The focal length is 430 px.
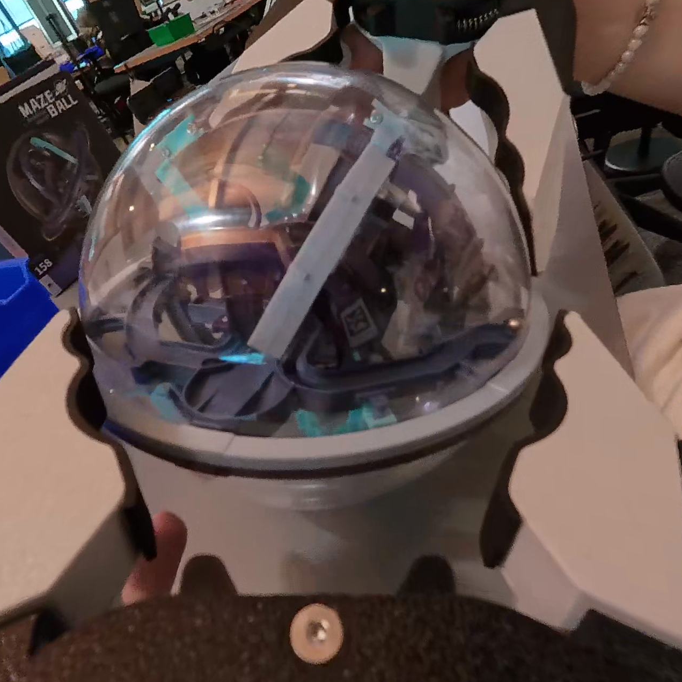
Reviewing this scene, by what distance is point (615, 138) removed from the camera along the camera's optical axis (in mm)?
1568

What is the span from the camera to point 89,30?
3754 mm

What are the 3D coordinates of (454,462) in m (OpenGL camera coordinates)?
(0.048, -0.053, -0.190)

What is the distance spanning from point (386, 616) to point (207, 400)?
0.064m

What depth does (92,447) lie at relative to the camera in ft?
0.249

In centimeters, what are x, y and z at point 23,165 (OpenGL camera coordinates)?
(-30.8, 16.9, -40.1)

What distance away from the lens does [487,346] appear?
4.42 inches

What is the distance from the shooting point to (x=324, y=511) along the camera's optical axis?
19.2 cm

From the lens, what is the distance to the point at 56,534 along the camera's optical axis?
6.2cm

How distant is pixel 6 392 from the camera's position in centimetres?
8.7

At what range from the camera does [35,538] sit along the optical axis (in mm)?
62

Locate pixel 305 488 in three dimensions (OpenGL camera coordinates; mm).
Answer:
(-9, -37, -107)

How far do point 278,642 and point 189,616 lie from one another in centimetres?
1.1

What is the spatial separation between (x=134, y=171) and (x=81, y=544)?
0.096 m

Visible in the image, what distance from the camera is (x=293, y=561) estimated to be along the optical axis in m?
0.180
